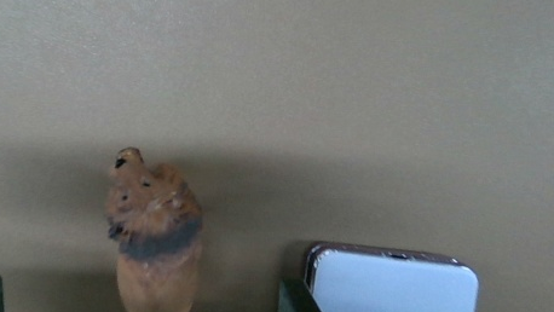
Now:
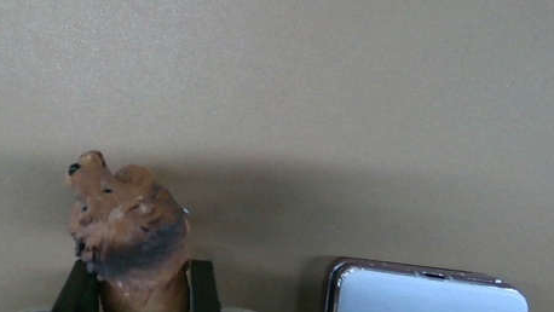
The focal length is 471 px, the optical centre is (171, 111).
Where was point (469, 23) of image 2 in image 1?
[433, 32]
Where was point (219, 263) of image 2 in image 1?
[211, 246]
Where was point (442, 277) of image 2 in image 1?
[405, 258]
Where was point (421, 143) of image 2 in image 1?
[389, 139]
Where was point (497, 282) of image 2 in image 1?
[453, 261]
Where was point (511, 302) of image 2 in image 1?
[464, 279]
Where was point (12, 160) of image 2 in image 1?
[20, 155]
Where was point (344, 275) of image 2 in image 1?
[320, 257]
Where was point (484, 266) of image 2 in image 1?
[442, 247]
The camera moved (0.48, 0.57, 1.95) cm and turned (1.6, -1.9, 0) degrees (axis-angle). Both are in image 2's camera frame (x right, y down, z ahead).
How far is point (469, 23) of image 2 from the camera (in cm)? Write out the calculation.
Same point in image 1: (433, 32)
Lens distortion: small
Without the rotation = (433, 32) rotated by (-1.6, 1.9, 0) degrees = (453, 44)
Disparity in y = 44 - 23 = 21 px
Pixels from centre = 44 - 111 = -67 px
Depth = (focal length * move down - pixels from centre * move ahead) / disparity = (471 * 0.57 - (-67) * 1.95) / 21 = (268.47 - (-130.65)) / 21 = 399.12 / 21 = 19.0 cm
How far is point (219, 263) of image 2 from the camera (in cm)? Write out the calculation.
Same point in image 1: (211, 246)
Lens distortion: small
Without the rotation = (211, 246) rotated by (-1.6, 1.9, 0) degrees = (227, 261)
Disparity in x = 227 - 219 = 8 px, too small to triangulate
Estimated depth ≈ 19.8 cm
